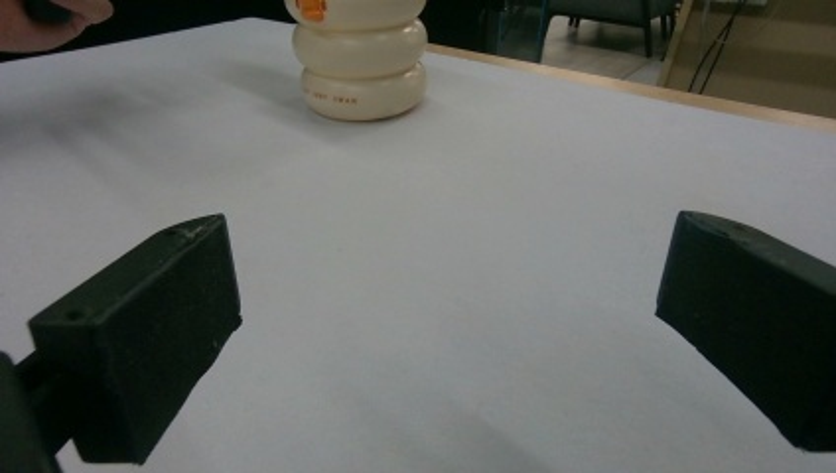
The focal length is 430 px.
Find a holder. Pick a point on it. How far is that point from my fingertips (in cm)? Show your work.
Where the fingertips would meet: pixel (451, 261), depth ≈ 11.2 cm
Holder: pixel (363, 64), depth ≈ 30.1 cm
Ahead = object depth − fingertip depth = 30.1 − 11.2 = 18.9 cm
Right of the fingertips ≈ -4.6 cm
Down from the fingertips ≈ -12.8 cm
Total distance = √(ahead² + right² + down²) = √(18.9² + (-4.6)² + (-12.8)²) = 23.3 cm
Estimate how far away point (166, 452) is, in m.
0.132
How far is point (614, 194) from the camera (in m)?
0.242
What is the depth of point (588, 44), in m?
3.110
